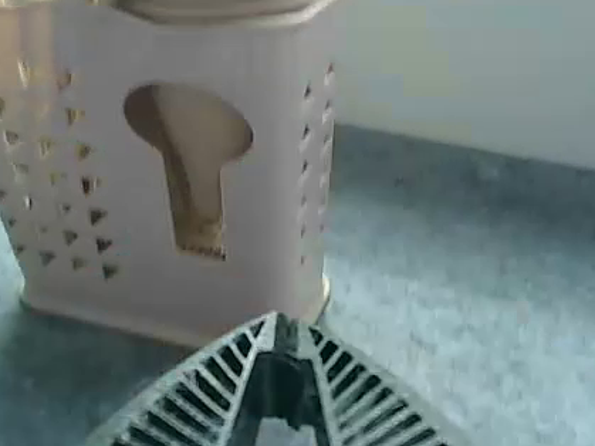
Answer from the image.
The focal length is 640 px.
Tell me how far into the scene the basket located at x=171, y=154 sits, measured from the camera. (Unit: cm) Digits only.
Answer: 23.8
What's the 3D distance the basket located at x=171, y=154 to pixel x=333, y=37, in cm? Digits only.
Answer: 7.3
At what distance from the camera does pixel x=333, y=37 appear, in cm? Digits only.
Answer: 23.3
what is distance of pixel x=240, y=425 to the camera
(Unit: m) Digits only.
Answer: 0.103
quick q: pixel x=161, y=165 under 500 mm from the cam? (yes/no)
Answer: Yes
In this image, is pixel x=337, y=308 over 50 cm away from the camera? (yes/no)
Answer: No
